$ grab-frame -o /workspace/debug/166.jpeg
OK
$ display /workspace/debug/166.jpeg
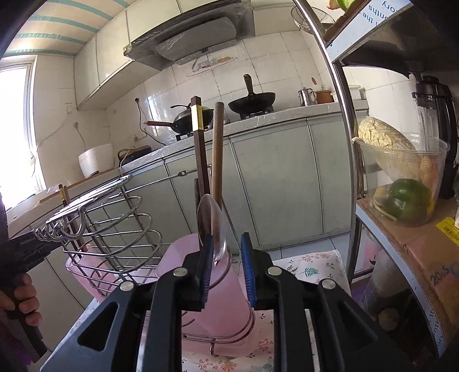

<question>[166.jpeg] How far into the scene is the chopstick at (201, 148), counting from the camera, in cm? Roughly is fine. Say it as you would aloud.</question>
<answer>thirteen centimetres</answer>
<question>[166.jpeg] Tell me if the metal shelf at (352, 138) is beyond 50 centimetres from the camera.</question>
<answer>no</answer>
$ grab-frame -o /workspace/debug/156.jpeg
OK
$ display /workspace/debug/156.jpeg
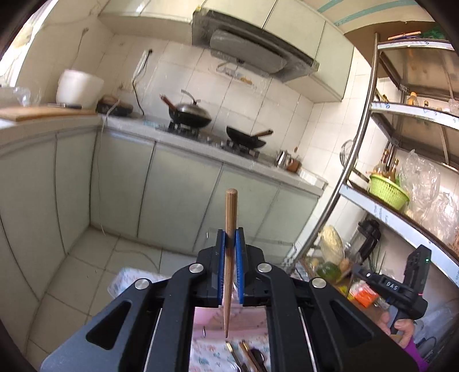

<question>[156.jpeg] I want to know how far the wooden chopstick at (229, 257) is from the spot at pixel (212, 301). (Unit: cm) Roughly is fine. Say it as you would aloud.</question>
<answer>six centimetres</answer>
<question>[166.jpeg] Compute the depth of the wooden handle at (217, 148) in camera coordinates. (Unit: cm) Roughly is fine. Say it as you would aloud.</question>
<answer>twelve centimetres</answer>
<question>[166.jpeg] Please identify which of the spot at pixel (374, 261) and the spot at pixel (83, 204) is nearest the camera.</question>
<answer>the spot at pixel (83, 204)</answer>
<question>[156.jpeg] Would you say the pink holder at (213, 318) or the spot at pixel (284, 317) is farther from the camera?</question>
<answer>the pink holder at (213, 318)</answer>
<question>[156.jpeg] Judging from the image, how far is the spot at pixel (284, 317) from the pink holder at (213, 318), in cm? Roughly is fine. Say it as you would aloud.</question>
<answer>thirty-two centimetres</answer>
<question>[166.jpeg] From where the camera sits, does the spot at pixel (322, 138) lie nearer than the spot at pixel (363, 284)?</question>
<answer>no</answer>
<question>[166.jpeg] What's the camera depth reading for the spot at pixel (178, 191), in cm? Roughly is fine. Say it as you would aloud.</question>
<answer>ninety-nine centimetres</answer>
